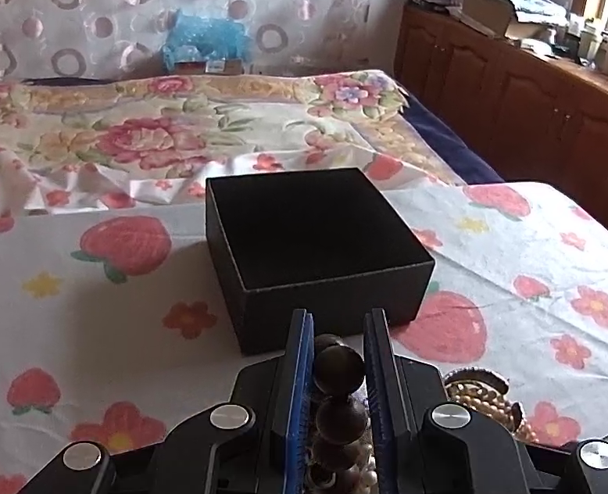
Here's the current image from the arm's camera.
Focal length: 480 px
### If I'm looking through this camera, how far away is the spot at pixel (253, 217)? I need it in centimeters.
About 37 cm.

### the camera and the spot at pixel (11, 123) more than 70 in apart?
No.

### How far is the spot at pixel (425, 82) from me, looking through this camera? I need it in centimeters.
About 213 cm.

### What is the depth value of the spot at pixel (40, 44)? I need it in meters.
About 1.71 m.

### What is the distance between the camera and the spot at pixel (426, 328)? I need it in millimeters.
About 333 mm.

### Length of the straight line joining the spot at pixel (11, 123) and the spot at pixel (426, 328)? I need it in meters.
About 1.17 m.

